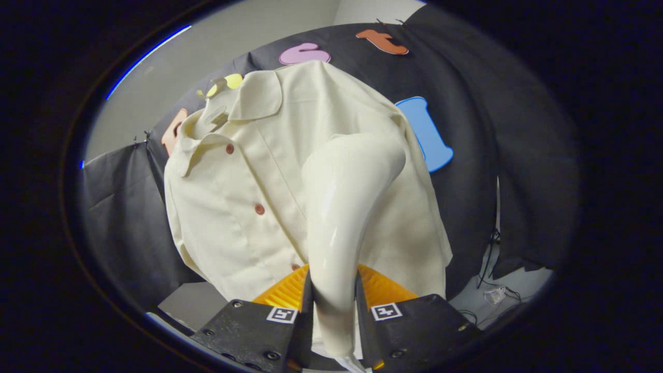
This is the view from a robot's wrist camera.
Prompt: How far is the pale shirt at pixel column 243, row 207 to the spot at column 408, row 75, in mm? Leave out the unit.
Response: 697

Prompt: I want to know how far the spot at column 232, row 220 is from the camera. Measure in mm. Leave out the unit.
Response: 202

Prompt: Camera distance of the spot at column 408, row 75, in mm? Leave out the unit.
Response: 438

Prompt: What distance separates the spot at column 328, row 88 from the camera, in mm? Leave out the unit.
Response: 188

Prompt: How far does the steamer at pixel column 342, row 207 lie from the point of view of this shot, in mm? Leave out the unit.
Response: 107

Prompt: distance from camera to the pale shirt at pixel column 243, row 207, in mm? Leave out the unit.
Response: 198

